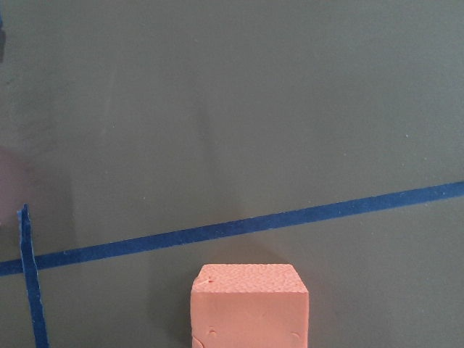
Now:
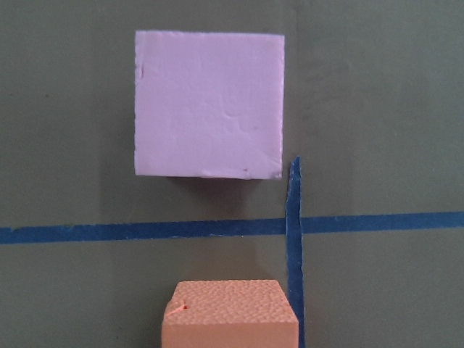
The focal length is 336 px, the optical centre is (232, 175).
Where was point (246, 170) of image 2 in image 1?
out of view
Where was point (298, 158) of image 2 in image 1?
[25, 205]
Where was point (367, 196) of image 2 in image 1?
[87, 230]
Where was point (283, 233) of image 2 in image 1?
[21, 271]
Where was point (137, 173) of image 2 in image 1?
out of view
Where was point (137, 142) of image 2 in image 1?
out of view
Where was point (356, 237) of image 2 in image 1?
[82, 267]
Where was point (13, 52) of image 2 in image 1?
out of view
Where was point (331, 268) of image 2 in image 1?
[65, 297]
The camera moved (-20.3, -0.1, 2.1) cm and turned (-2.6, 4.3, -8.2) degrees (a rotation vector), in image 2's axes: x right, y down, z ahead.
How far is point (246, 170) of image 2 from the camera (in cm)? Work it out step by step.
Match in image 1: out of view, so can't triangulate
Depth by eye ≈ 14.3 cm
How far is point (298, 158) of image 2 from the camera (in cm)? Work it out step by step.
Match in image 1: (25, 205)
Lens distortion: small
Corrected for the turn = (25, 205) rotated by (2.6, -4.3, 8.2) degrees = (-12, 158)
Shift in x = -12 − 298 = -310 px
Pixels from centre = -12 − 232 = -244 px
Depth = (focal length × move right − pixels from centre × move ahead) ÷ shift = (336 × (-20.3) − (-244) × 2.1) ÷ (-310) = (-6820.8 − (-512.4)) ÷ (-310) = -6308.4 ÷ (-310) = 20.3 cm
